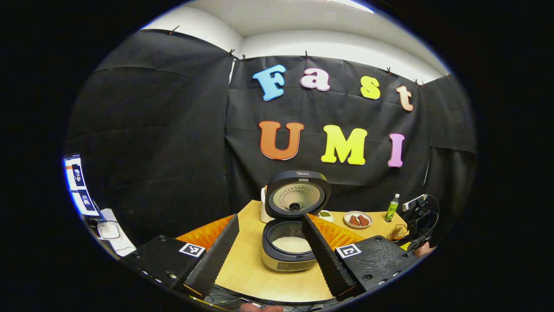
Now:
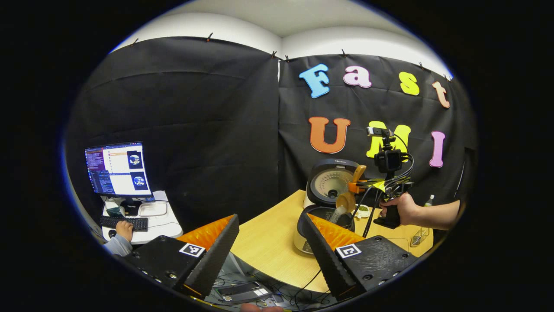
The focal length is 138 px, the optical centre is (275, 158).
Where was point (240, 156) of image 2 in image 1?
[184, 167]
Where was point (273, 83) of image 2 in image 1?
[224, 83]
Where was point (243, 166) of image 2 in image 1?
[188, 178]
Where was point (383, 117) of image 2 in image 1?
[338, 121]
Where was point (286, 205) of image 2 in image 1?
[242, 219]
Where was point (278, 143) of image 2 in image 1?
[225, 150]
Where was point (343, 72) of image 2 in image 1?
[300, 74]
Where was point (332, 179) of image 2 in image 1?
[293, 192]
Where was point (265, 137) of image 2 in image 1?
[211, 144]
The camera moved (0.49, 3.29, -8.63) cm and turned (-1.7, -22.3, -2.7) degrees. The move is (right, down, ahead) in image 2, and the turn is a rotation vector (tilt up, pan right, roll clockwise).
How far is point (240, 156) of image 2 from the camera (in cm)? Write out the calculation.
Same point in image 1: (184, 167)
Lens distortion: too large to triangulate
Estimated depth: about 93.5 cm
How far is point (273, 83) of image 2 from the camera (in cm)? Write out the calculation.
Same point in image 1: (224, 83)
Lens distortion: too large to triangulate
Estimated depth: about 98.8 cm
